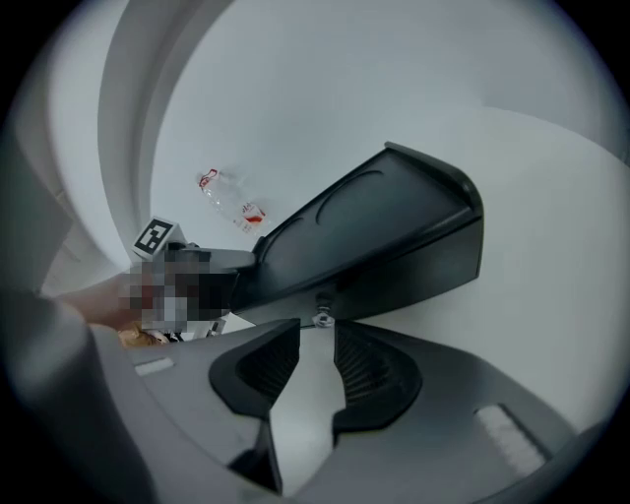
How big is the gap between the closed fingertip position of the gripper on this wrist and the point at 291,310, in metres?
0.032

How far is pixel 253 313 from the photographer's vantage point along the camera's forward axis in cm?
14.6

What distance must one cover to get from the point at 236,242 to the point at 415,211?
663 millimetres

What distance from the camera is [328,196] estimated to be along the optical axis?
178mm

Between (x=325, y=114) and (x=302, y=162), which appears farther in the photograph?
(x=302, y=162)

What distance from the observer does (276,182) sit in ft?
1.287

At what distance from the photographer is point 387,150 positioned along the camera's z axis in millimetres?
137

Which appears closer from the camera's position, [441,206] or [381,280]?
[441,206]

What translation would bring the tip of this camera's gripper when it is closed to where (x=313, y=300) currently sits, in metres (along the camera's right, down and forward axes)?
(0.004, -0.010, 0.014)

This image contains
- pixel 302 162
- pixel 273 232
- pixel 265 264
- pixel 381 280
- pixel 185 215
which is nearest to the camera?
pixel 381 280

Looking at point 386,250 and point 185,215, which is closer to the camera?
point 386,250

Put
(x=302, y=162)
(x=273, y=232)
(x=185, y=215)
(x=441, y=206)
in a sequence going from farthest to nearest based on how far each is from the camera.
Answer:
(x=185, y=215)
(x=302, y=162)
(x=273, y=232)
(x=441, y=206)

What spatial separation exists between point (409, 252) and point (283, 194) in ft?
1.351

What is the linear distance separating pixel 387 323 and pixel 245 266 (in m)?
0.174

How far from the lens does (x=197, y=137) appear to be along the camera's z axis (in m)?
0.291

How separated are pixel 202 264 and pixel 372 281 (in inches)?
7.62

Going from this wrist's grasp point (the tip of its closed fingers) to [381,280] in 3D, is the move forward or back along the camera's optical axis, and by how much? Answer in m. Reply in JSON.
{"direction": "back", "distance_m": 0.021}

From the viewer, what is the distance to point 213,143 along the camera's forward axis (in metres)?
0.308

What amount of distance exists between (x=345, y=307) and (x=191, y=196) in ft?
2.093

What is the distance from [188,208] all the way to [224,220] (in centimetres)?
18.0

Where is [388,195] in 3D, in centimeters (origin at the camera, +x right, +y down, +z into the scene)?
(5.2, -3.9, 9.8)

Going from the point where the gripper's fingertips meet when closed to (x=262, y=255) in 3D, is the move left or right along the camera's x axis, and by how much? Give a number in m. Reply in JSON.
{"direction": "left", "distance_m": 0.074}

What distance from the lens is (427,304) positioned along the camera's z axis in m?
0.102

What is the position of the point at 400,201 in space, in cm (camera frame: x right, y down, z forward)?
(5.4, -3.1, 8.6)

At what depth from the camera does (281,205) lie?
0.446 m

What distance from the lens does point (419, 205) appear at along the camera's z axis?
73 mm

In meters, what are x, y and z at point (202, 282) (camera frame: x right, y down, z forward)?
(-0.157, 0.045, 0.172)
